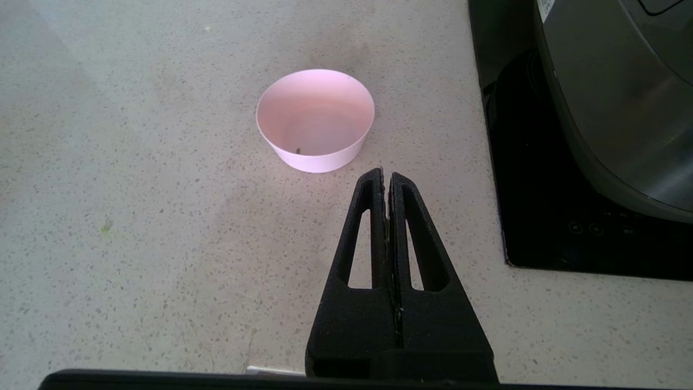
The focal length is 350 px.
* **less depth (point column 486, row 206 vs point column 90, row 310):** point column 90, row 310
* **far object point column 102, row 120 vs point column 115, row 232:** point column 102, row 120
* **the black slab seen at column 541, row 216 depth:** 32.1 cm
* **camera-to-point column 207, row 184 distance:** 34.2 cm
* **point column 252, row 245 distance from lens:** 30.8 cm
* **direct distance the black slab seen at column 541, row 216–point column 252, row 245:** 26.3 cm
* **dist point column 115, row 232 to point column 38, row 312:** 8.1 cm
